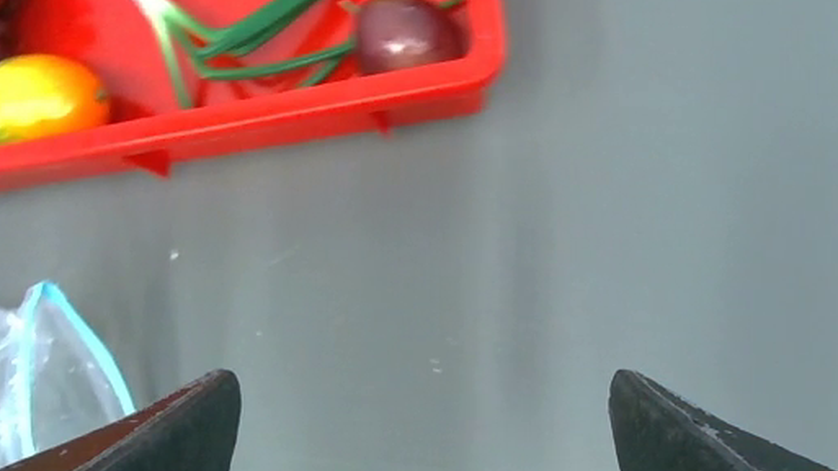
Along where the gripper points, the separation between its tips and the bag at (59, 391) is 0.134m.
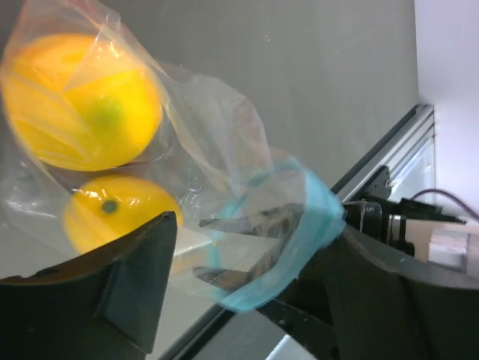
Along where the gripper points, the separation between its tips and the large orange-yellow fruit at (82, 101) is 0.057m.
